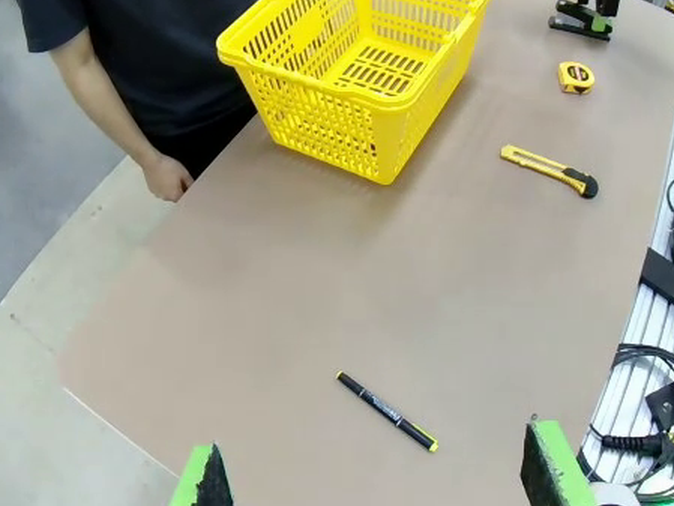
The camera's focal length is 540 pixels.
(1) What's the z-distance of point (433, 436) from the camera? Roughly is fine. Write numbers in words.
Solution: five hundred forty-four millimetres
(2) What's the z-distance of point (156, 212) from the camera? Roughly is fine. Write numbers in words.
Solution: one thousand eight hundred fifty-five millimetres
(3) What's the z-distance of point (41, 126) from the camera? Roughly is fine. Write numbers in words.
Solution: two thousand two hundred twenty millimetres
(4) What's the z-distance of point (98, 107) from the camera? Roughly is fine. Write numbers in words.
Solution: eight hundred sixteen millimetres
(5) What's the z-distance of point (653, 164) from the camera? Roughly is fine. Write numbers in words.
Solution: seven hundred fifteen millimetres
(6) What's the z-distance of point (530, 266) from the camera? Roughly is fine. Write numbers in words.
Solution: six hundred forty-one millimetres
